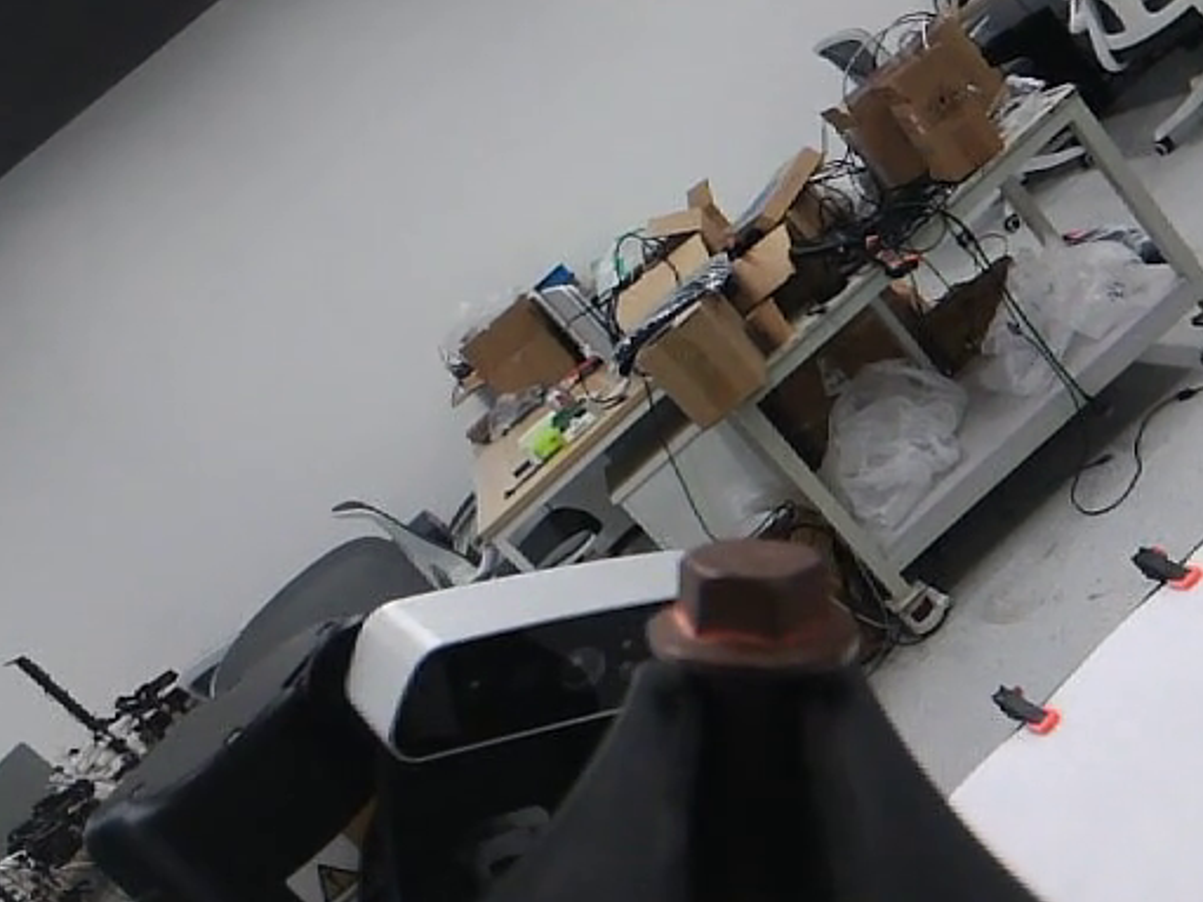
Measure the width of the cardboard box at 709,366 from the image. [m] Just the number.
0.22
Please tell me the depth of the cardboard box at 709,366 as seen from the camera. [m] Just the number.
2.45
